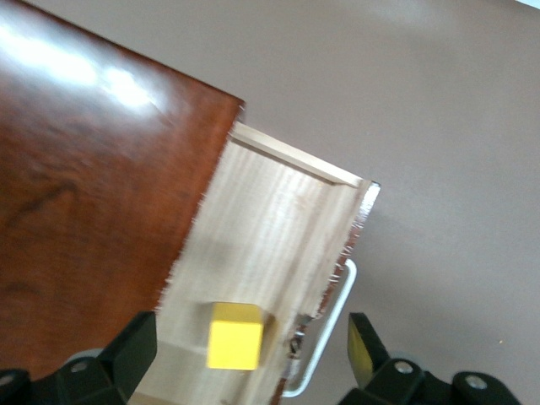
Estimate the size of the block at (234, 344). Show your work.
True span ≈ 6.5 cm
Edges: (233, 369), (238, 303)
Apparent span = √((238 - 233)² + (369 - 303)²) = 66 px
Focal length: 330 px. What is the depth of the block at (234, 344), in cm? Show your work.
Depth = focal length × true span / apparent span = 330 × 6.5 / 66 = 32.5 cm
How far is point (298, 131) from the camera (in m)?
0.474
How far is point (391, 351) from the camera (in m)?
0.514
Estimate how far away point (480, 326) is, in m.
0.524
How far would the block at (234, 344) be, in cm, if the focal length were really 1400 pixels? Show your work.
Depth = focal length × true span / apparent span = 1400 × 6.5 / 66 = 137.9 cm
